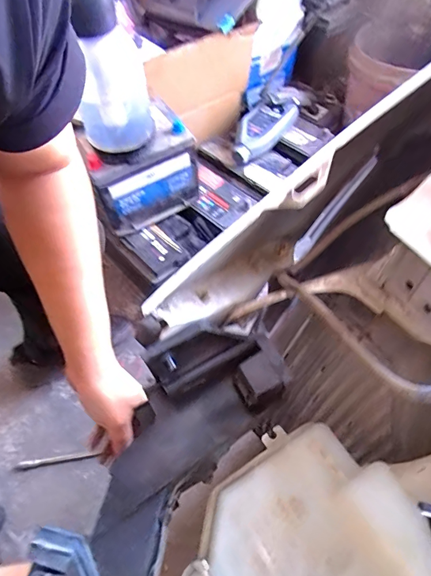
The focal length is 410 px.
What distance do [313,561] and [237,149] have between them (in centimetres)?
93.0

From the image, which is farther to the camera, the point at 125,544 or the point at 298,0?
the point at 298,0

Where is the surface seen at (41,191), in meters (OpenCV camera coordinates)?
(-0.175, -0.097, 0.413)

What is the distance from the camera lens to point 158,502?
11.21 inches

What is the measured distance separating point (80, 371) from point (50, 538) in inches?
7.99

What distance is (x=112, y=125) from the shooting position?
755 mm

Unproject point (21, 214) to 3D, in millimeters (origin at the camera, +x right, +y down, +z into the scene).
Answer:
(-202, -76, 427)

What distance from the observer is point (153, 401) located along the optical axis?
12.44 inches

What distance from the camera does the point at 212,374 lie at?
31.0cm

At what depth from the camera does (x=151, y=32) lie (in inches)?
43.42

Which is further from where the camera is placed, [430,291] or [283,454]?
[283,454]

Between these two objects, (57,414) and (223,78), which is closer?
(57,414)

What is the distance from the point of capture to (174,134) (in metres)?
0.830

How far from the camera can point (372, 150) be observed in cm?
40.9

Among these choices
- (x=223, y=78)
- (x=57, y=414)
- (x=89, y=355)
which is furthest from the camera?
(x=223, y=78)

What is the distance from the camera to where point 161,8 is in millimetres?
1029

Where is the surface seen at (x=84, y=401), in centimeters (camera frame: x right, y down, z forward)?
(-13.8, 12.0, 43.6)

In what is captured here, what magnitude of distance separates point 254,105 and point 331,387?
95.3cm

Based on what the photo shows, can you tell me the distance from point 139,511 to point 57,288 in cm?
24.4

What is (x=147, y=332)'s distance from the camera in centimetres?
99.0

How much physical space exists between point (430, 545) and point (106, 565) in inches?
8.11

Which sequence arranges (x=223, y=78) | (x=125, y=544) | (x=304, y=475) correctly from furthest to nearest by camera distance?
(x=223, y=78) > (x=304, y=475) > (x=125, y=544)

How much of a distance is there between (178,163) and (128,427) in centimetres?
58.8
